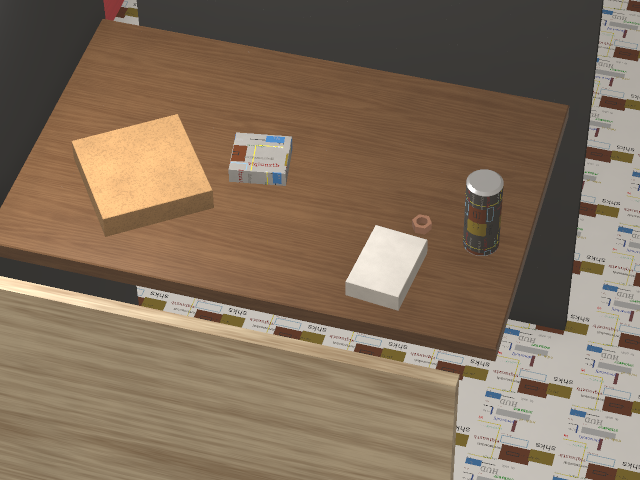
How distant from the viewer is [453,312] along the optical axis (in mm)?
2972

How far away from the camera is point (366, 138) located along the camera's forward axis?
3213mm

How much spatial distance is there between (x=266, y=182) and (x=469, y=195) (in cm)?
34.5

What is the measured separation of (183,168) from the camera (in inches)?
122.78

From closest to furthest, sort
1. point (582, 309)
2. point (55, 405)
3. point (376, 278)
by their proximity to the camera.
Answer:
point (55, 405), point (376, 278), point (582, 309)

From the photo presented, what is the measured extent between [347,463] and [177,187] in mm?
626

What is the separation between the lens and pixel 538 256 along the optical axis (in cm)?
381.4

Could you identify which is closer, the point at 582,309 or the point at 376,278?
the point at 376,278

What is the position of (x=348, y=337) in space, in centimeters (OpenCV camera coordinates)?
(5.4, 18.4, 393.6)

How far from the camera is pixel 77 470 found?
2831 millimetres

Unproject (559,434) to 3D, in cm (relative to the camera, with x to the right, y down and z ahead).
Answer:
(43.3, 35.2, 377.5)

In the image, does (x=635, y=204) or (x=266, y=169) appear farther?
(x=635, y=204)

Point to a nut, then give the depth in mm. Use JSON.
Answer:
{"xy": [421, 220], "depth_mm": 3085}

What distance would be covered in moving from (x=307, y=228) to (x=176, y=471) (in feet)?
1.598

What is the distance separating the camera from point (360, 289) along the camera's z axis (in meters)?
2.973

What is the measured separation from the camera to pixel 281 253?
3.053 meters

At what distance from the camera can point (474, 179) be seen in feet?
9.722

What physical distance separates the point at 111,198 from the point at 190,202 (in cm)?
11.7
